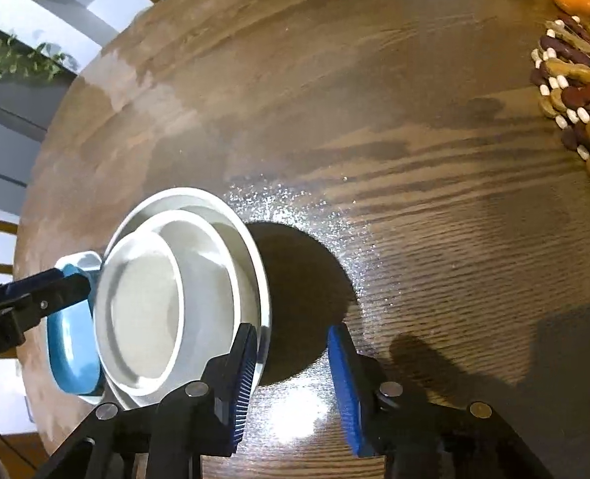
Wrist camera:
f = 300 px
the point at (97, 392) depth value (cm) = 19.8
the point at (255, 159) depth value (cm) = 21.4
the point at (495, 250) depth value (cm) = 13.8
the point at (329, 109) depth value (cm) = 19.9
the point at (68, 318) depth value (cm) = 25.8
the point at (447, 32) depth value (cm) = 17.5
